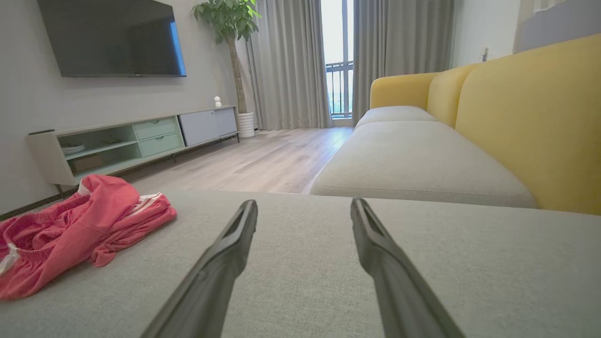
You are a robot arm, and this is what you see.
### Of point 153,234 and point 380,50, which lies nearer to the camera?
Point 153,234 is nearer the lens.

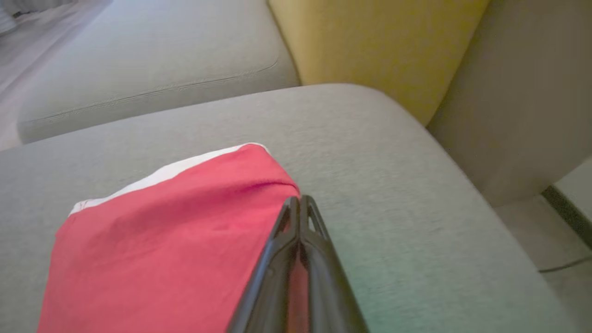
### Of point 480,124 and point 351,256, which lies nearer to the camera?
Point 351,256 is nearer the lens.

